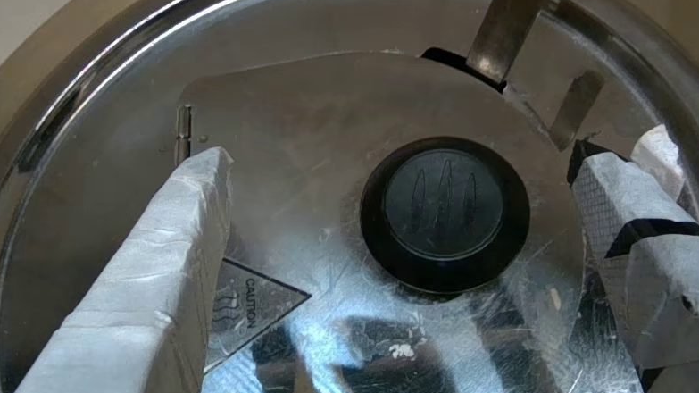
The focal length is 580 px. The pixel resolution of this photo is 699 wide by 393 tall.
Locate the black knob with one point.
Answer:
[444,212]

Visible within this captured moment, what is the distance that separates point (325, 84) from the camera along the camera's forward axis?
0.177 m

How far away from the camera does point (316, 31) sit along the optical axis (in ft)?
0.626

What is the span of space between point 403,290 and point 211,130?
0.257ft

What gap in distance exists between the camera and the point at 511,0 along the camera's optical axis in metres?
0.151

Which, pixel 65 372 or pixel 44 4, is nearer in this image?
pixel 65 372

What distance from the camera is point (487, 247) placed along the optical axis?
0.472 ft

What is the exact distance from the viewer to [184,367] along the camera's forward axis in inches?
3.31

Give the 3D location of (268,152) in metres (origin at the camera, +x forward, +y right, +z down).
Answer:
(0.166, -0.023, -0.013)

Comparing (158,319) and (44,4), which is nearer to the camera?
(158,319)

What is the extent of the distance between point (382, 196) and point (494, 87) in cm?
5.1

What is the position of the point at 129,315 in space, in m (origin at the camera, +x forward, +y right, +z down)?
(0.078, -0.030, 0.016)

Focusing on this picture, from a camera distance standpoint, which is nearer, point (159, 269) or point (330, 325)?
point (159, 269)

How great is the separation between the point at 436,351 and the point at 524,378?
0.072ft

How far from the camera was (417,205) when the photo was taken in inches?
5.89

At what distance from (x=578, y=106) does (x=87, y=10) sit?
0.173 m

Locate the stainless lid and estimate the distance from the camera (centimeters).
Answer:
[319,104], 17.3 centimeters

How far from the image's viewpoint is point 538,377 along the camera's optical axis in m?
0.137

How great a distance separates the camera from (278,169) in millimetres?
163
